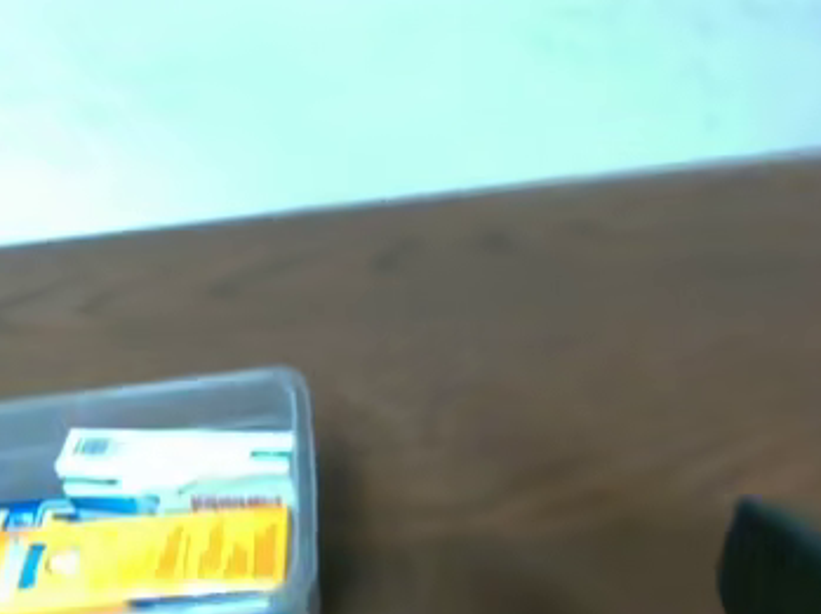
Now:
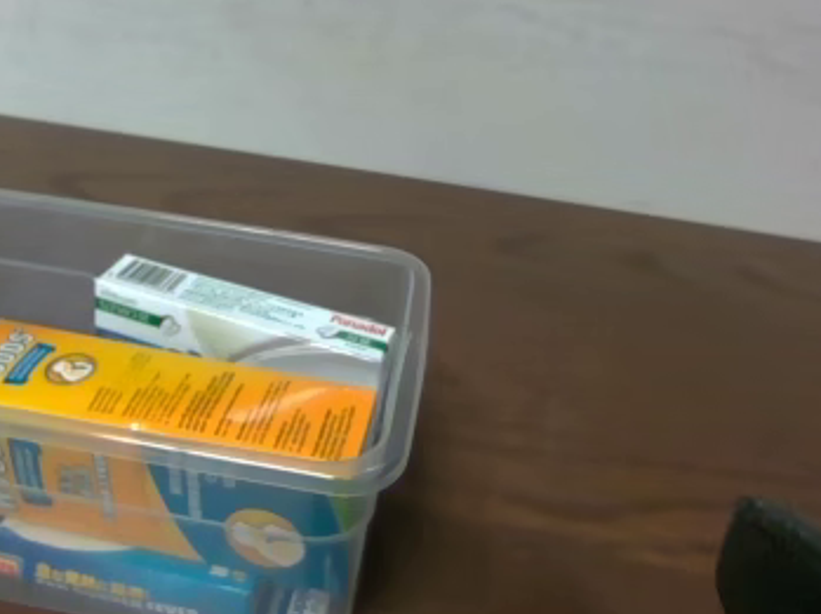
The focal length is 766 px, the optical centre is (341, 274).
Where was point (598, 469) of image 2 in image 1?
[481, 462]
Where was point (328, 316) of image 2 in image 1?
[239, 440]
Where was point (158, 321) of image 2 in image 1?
[114, 481]
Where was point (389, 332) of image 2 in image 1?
[287, 439]
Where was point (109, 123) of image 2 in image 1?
[6, 240]
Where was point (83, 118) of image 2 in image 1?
out of view
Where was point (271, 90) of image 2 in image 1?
[141, 177]
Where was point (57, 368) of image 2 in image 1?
[54, 563]
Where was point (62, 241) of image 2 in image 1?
[10, 430]
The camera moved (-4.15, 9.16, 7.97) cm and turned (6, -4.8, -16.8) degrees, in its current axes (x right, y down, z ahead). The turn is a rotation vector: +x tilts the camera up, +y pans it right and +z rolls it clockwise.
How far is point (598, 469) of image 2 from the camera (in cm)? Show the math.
Same point in image 1: (481, 462)
Lens distortion: small
Corrected for the turn = (481, 462) rotated by (-6, 4.8, 16.8) degrees = (478, 597)
Parallax in y = 597 - 469 = 128 px
Pixels from centre = 597 - 274 = 323 px
Depth = (focal length * move down - pixels from centre * move ahead) / parallax = (766 * 9.16 - 323 * 7.97) / 128 = (7016.56 - 2574.31) / 128 = 4442.25 / 128 = 34.7 cm
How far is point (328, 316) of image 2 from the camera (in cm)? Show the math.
Same point in image 1: (239, 440)
Lens distortion: small
Corrected for the turn = (239, 440) rotated by (-6, 4.8, 16.8) degrees = (245, 495)
Parallax in y = 495 - 316 = 179 px
Pixels from centre = 495 - 274 = 221 px
Depth = (focal length * move down - pixels from centre * move ahead) / parallax = (766 * 9.16 - 221 * 7.97) / 179 = (7016.56 - 1761.37) / 179 = 5255.19 / 179 = 29.4 cm
